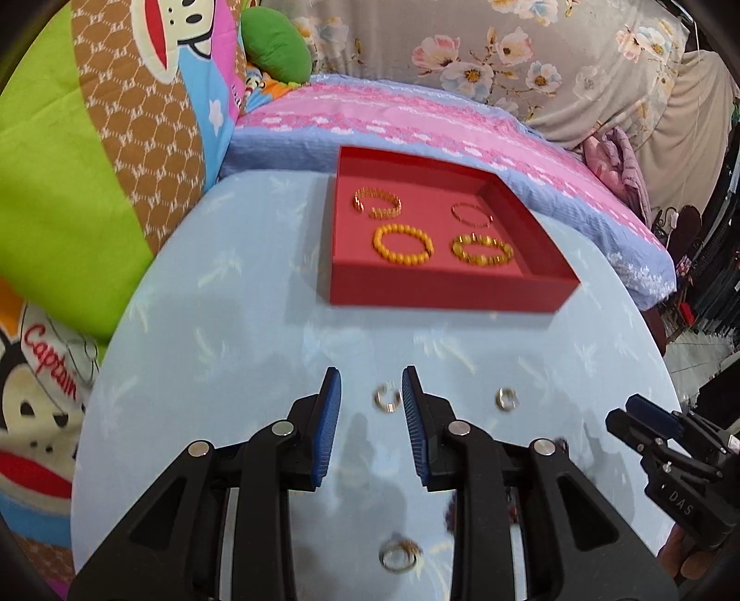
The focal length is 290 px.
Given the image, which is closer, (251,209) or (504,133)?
(251,209)

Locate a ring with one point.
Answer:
[386,399]

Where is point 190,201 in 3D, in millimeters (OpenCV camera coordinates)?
(-221, -122, 285)

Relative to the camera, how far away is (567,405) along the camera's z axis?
19.3cm

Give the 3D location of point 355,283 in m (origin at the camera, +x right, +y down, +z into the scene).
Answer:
(-0.010, -0.012, 0.205)

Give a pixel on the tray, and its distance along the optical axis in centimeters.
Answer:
(444, 289), 21.6 centimeters

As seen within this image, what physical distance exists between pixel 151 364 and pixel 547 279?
0.332 meters

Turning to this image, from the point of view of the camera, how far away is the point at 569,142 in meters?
0.901

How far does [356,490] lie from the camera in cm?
14.1

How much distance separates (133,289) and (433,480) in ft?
0.955

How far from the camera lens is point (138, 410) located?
0.137m

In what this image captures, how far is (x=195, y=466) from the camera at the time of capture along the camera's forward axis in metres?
0.056

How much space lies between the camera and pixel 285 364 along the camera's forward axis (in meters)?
0.187

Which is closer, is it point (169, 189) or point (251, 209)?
point (169, 189)

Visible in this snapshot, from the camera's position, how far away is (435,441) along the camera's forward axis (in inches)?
2.98

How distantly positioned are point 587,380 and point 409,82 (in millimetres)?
1188

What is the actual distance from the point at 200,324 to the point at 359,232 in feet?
0.590

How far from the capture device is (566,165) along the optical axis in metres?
0.748

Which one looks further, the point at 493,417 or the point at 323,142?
the point at 323,142
